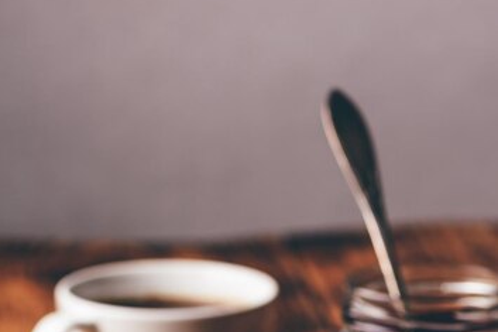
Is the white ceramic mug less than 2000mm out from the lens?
yes

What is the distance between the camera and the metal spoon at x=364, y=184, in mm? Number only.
943

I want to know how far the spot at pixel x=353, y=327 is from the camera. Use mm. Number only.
915

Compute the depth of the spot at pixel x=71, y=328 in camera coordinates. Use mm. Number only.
989

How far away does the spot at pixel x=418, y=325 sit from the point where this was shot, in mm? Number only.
881

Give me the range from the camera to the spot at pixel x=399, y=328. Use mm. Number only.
891

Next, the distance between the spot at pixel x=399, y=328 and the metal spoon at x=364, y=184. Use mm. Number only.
87

